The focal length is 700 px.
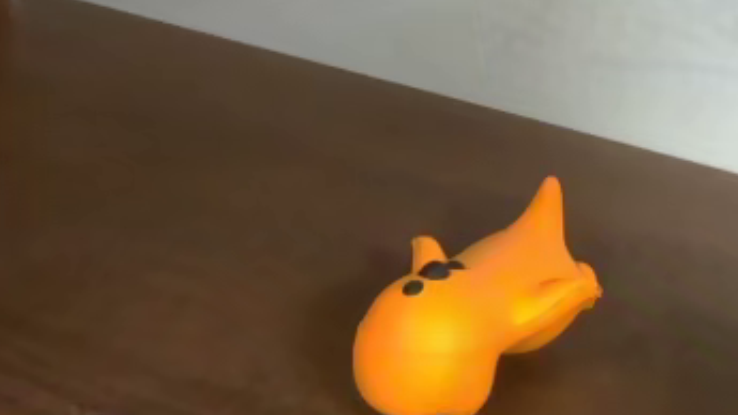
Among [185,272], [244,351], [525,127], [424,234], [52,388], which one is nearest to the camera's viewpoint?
[52,388]

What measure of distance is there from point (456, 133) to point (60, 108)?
0.290m

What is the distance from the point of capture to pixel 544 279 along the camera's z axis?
32.2cm

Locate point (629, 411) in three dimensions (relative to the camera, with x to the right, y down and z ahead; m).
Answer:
(0.129, 0.102, 0.329)

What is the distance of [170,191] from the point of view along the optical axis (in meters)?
0.449

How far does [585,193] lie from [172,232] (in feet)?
0.954

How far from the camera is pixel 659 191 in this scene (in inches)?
20.82

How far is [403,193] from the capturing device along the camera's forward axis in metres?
0.479

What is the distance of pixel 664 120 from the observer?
578 mm

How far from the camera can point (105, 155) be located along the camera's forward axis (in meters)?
0.477

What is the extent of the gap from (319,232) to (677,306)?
0.733 ft

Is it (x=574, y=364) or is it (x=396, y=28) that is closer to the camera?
(x=574, y=364)

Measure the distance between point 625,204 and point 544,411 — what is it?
234mm

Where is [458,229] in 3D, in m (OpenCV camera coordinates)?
(0.060, 0.015, 0.450)

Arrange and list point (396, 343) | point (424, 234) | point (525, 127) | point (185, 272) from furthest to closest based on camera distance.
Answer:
point (525, 127), point (424, 234), point (185, 272), point (396, 343)

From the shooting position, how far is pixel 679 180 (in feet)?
1.798

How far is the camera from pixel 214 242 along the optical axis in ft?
1.344

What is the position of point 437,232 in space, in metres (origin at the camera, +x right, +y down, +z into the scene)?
(0.045, 0.016, 0.445)

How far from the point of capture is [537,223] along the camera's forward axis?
13.87 inches

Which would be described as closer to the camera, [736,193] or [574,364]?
[574,364]

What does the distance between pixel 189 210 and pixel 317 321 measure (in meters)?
0.121

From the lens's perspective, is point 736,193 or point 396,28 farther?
point 396,28

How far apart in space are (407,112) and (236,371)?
12.57 inches
